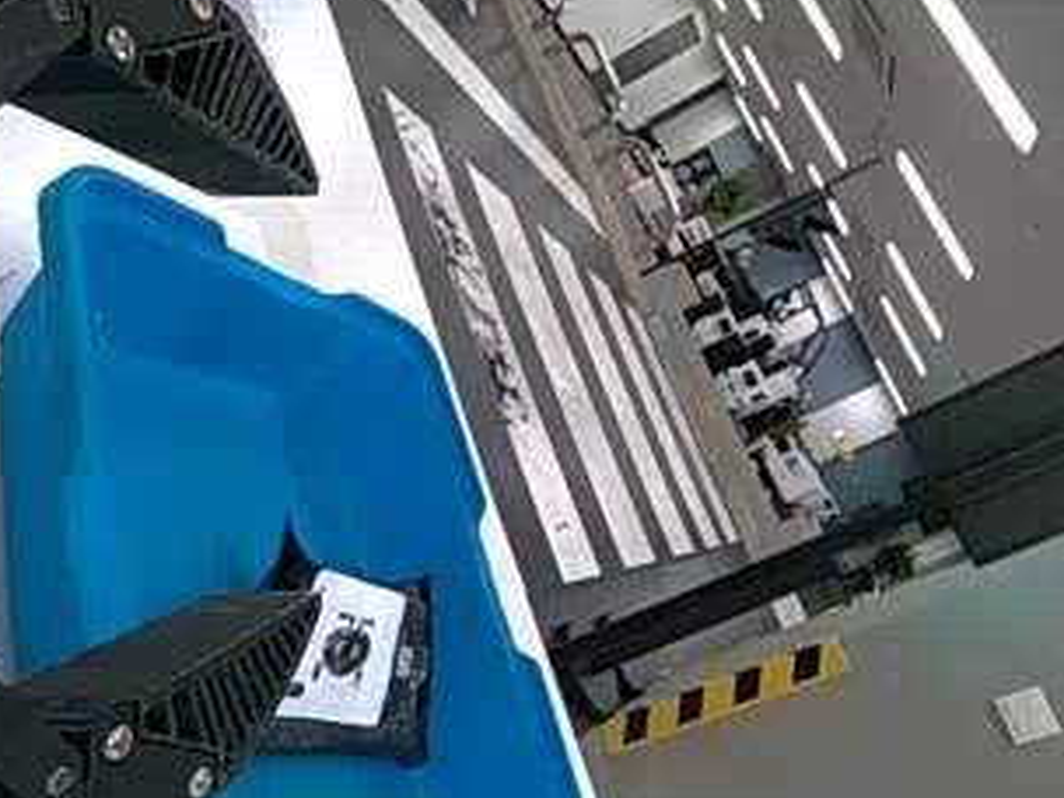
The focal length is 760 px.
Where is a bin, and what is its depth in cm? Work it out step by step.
Position in the image: (225, 400)
Edges: (9, 503), (478, 482)
Apparent size = sqrt((478 - 9)**2 + (503 - 482)**2) = 469 px
Actual size ~ 22.5 cm
Depth = focal length * actual size / apparent size = 760 * 22.5 / 469 = 36.5 cm
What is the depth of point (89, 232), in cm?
27.6
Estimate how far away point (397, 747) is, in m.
0.35
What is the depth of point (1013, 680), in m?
2.03
